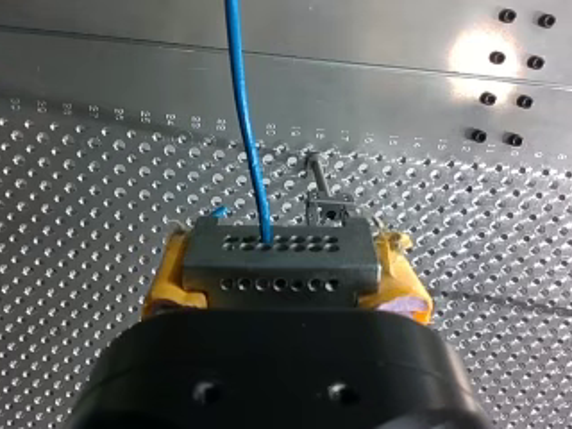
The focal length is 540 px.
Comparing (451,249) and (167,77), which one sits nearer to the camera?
(167,77)

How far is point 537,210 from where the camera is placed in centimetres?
47.8

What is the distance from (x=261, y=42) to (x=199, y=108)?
0.241 feet

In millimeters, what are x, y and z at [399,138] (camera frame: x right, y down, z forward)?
(96, -64, 456)

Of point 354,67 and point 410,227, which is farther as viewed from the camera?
point 410,227

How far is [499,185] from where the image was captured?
1.542ft

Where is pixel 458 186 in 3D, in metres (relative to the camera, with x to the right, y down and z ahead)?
(0.150, -0.024, 0.471)

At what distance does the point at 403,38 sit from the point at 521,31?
91 millimetres

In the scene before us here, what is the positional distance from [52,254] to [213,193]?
14.4 cm

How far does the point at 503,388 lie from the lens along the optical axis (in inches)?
21.49

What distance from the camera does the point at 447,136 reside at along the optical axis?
454mm

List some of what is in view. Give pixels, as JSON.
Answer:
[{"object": "blue cable", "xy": [243, 115]}, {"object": "grey connector", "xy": [276, 243]}]

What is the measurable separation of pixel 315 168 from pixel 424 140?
3.73 inches

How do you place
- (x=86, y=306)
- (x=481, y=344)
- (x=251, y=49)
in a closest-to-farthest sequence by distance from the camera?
(x=251, y=49)
(x=86, y=306)
(x=481, y=344)

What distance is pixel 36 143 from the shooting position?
456 mm

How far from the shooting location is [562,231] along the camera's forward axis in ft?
1.596

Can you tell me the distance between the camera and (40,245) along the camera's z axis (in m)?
0.452

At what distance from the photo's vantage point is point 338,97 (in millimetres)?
444
